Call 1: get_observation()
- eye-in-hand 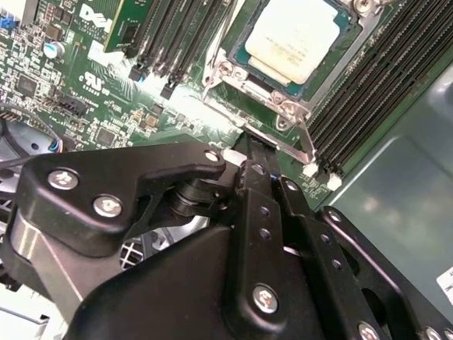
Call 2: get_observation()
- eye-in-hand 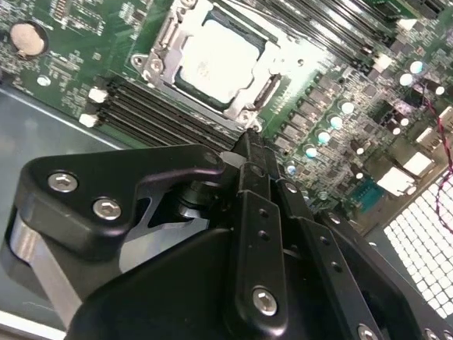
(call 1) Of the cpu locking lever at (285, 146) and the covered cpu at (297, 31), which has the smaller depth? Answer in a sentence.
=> That's the covered cpu.
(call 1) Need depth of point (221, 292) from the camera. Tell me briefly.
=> Roughly 2.6 inches from the viewpoint.
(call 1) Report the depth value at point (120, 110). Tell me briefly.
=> Close to 8.2 inches.
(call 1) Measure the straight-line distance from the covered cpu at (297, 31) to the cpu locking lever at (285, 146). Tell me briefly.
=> Looks like 2.9 inches.
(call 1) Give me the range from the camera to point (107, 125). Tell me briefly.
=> Somewhere near 8.5 inches.
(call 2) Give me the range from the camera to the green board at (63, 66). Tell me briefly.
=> 8.3 inches from the camera.
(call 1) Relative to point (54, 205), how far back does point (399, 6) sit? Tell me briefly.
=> Just about 4.0 inches.
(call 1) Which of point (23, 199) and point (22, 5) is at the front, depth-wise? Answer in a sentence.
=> Point (23, 199) is closer to the camera.
